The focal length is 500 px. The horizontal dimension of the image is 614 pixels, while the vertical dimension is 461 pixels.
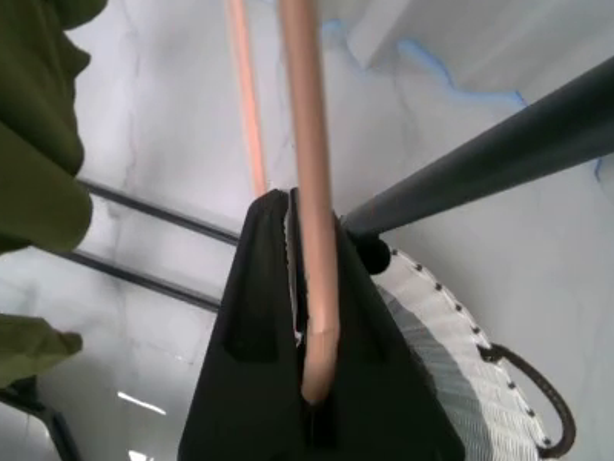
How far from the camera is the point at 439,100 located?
3.908ft

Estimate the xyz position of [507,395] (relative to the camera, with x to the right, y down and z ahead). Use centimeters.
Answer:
(25.1, 20.9, 66.6)

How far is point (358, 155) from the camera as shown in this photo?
1121 mm

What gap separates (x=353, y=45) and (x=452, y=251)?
50.7 centimetres

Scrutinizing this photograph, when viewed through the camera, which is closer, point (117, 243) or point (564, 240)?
point (117, 243)

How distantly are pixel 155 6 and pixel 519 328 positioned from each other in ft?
3.605

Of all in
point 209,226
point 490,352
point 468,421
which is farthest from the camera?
point 209,226

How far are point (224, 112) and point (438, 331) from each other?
25.34 inches

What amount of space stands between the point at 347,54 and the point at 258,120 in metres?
0.267

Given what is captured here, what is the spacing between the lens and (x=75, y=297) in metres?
0.979

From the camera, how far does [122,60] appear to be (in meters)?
1.055

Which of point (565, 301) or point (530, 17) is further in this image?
point (565, 301)

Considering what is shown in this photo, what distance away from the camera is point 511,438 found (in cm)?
72.3

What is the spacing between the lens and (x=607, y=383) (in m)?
1.226

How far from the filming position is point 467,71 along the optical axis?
1119mm

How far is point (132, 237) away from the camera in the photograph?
3.322ft

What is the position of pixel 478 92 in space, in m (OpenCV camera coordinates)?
(0.393, -0.320, 1.203)

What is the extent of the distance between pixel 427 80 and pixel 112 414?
39.64 inches

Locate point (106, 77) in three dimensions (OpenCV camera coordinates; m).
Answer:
(-0.440, -0.337, 1.044)

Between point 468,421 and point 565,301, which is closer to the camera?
point 468,421

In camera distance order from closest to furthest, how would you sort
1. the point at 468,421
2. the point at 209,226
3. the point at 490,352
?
the point at 490,352, the point at 468,421, the point at 209,226

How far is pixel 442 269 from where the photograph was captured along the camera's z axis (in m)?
1.157

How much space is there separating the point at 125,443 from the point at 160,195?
0.511m
